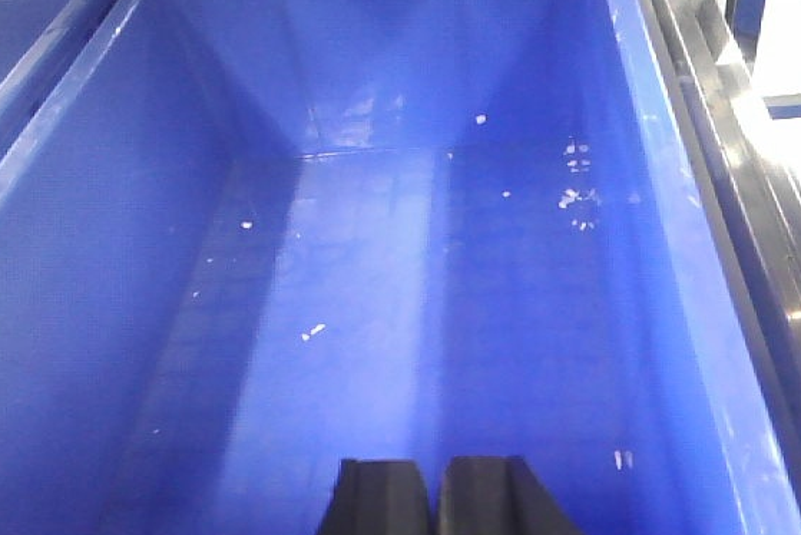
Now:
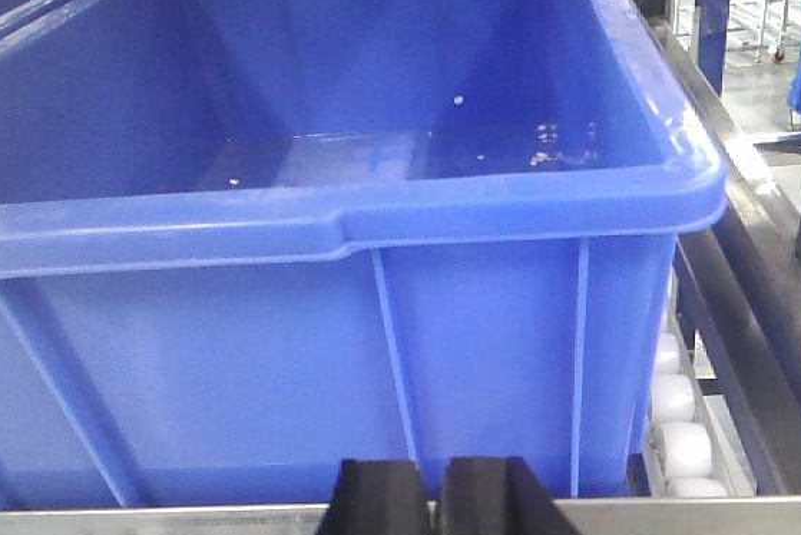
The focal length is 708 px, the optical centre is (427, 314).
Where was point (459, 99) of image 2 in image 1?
[481, 118]
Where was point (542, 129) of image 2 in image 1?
[571, 152]
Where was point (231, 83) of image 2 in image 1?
[235, 106]
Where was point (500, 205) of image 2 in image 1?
out of view
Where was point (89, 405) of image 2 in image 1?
out of view
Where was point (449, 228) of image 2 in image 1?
out of view
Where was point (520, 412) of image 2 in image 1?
out of view
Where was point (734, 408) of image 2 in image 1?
hidden
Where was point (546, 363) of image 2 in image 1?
out of view
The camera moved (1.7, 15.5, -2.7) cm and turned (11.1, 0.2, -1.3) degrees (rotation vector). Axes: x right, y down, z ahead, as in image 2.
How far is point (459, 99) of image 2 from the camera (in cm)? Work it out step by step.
In image 1: (481, 118)
Lens distortion: small
With the camera's turn undone = (481, 118) rotated by (-11.1, -0.2, 1.3) degrees = (480, 261)
Disparity in y = 261 - 99 = 162 px
Pixels from centre = 261 - 314 = -53 px
Depth = (focal length × move down - pixels from centre × move ahead) / disparity = (708 × 15.5 - (-53) × (-2.7)) / 162 = (10974 - 143.1) / 162 = 10830.9 / 162 = 66.9 cm
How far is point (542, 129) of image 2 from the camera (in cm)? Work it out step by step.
In image 1: (571, 152)
Lens distortion: small
With the camera's turn undone = (571, 152) rotated by (-11.1, -0.2, 1.3) degrees = (567, 295)
Disparity in y = 295 - 129 = 166 px
Pixels from centre = 295 - 314 = -19 px
Depth = (focal length × move down - pixels from centre × move ahead) / disparity = (708 × 15.5 - (-19) × (-2.7)) / 166 = (10974 - 51.3) / 166 = 10922.7 / 166 = 65.8 cm
